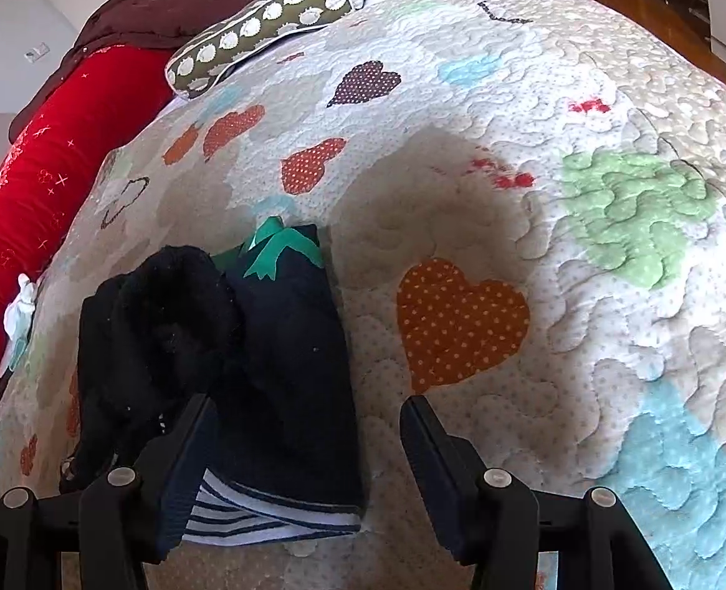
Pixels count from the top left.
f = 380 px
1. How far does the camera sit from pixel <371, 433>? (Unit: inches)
approximately 5.5 in
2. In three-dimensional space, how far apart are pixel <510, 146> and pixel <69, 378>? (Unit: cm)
approximately 39.3 cm
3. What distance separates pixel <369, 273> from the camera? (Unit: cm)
approximately 18.5 cm
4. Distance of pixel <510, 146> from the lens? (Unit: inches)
approximately 7.5 in
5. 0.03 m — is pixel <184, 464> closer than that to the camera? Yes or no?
no
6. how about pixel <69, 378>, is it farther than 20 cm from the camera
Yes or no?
yes
